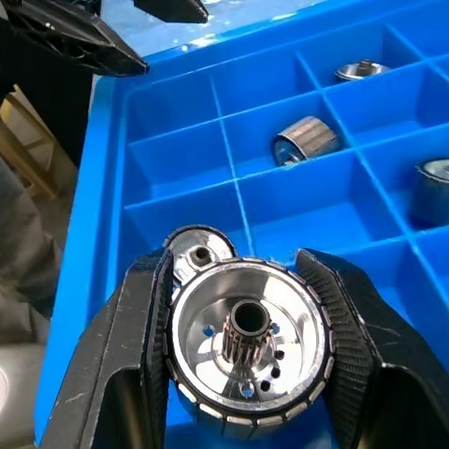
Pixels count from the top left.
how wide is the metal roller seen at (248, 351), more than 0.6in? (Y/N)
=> Y.
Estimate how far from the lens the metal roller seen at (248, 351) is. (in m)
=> 0.073m or so.
